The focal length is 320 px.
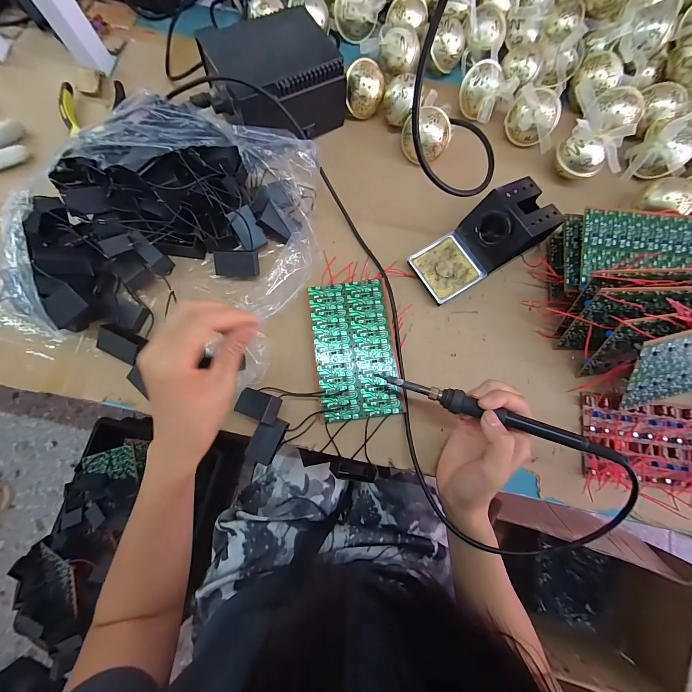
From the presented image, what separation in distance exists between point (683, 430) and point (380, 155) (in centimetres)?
49.3

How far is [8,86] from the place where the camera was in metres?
0.45

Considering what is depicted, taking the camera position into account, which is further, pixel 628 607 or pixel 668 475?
pixel 628 607

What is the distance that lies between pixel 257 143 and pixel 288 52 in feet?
0.38

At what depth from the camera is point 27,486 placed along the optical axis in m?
1.01

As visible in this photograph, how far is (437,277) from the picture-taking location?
1.257ft

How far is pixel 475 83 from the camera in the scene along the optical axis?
1.341 ft

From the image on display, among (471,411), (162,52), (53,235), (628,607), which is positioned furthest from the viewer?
(628,607)

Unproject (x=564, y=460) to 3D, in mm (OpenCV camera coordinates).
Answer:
(245, 129, 356)

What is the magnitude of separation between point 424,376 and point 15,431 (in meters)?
1.39

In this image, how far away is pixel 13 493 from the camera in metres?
1.01

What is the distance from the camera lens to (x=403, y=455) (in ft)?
1.14

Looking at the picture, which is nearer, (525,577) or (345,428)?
(345,428)

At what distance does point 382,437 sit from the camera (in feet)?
1.18

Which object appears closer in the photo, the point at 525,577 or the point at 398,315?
the point at 398,315

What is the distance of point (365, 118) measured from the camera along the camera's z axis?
0.44m

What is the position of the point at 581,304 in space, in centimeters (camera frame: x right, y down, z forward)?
(25.1, -4.4, 33.9)

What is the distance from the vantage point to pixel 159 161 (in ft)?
1.11

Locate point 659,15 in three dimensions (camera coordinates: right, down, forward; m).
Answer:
(0.367, -0.387, 0.372)

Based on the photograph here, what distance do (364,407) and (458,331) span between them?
0.481ft

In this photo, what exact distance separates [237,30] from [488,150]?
32.2 cm

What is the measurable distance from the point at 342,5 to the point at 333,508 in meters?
0.72

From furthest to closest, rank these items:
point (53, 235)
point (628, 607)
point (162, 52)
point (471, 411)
point (628, 607)
point (162, 52)
point (53, 235)
point (471, 411)
